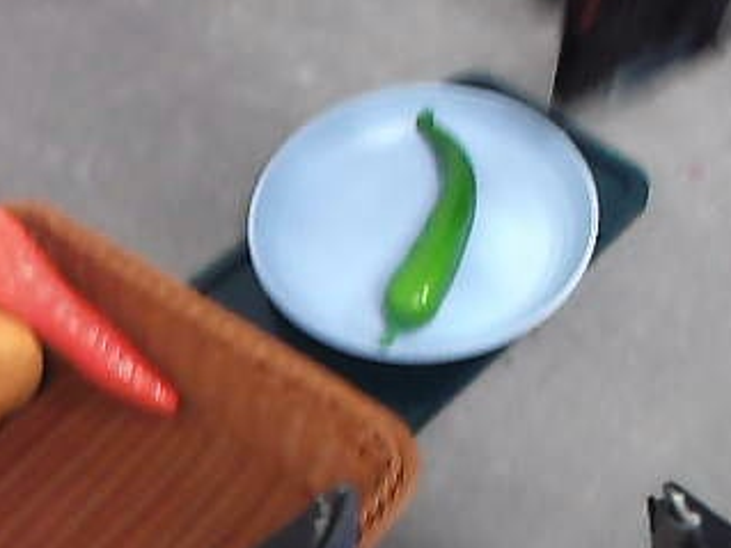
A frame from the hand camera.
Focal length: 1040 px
I'm wondering how far the woven basket at pixel (x=101, y=539) is from the pepper at pixel (x=434, y=230). A rough figure will do.
235 mm.
Give the depth of the woven basket at pixel (x=101, y=539) relative to the camera. A rough figure will do.
521 mm.
Work out how far the plate at pixel (x=537, y=207) is from the camera's viewpoint. A rough figure will do.
618 mm.
Depth reading at the pepper at pixel (x=434, y=230)? A rough figure will do.
591 mm.
Am I right that the spot at (x=498, y=386) is closer to the camera than the spot at (x=285, y=97), or not? Return a boolean.
True
The spot at (x=271, y=487): more than 400 mm from the lens or not? Return a boolean.
True
What's the length of the vector from the spot at (x=498, y=386) to the plate at pixel (x=537, y=207)? A rough figure will do.
123 mm.
Please report the distance between the lens and the spot at (x=28, y=434). A rough figure will do.
560 mm.
